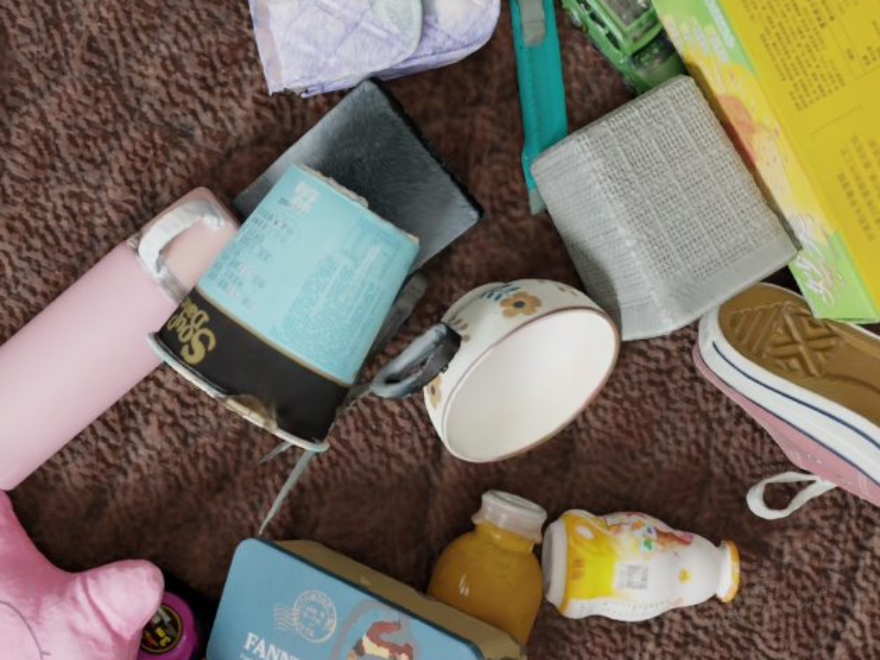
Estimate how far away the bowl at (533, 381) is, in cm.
71.4
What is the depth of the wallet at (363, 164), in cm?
70.5
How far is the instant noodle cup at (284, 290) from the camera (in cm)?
66.0
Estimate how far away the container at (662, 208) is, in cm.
69.6
